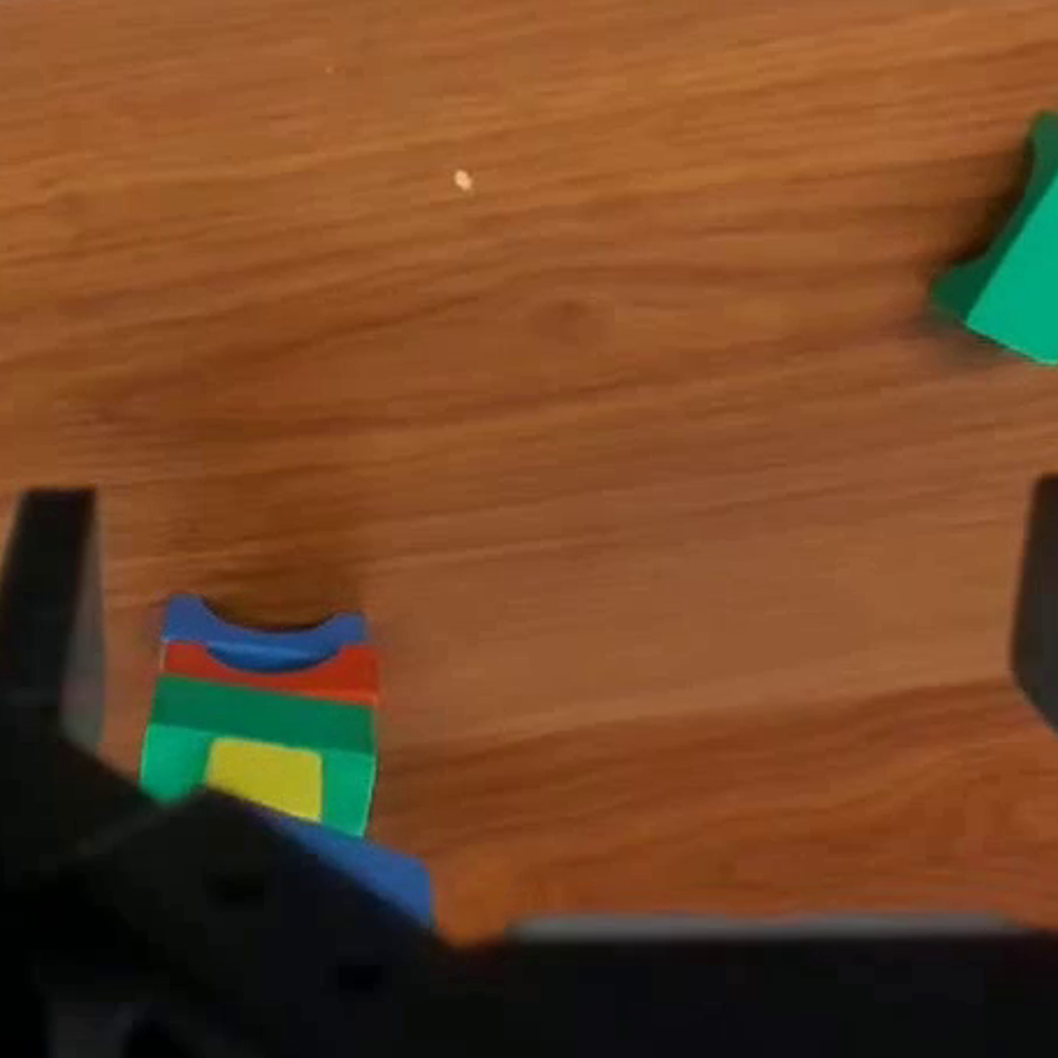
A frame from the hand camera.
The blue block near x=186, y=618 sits 51.8 centimetres from the camera.
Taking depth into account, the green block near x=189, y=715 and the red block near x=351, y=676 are 5.6 centimetres apart.
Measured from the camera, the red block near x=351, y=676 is 48.2 centimetres away.
